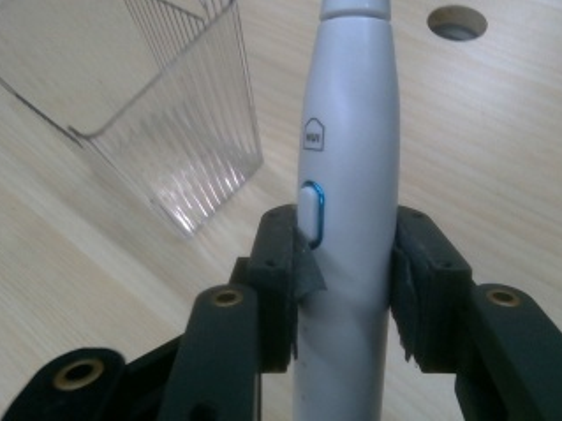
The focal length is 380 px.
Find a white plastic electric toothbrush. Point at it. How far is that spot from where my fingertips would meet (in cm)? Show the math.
Where the fingertips would meet: at (336, 231), depth ≈ 11.2 cm
White plastic electric toothbrush: at (349, 155), depth ≈ 8.2 cm
Ahead = object depth − fingertip depth = 8.2 − 11.2 = -3.0 cm
Right of the fingertips ≈ 0.1 cm
Down from the fingertips ≈ -1.8 cm
Straight-line distance = √(ahead² + right² + down²) = √((-3.0)² + 0.1² + (-1.8)²) = 3.5 cm
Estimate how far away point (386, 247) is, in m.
0.088
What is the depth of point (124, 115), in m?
0.147
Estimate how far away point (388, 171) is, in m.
0.085
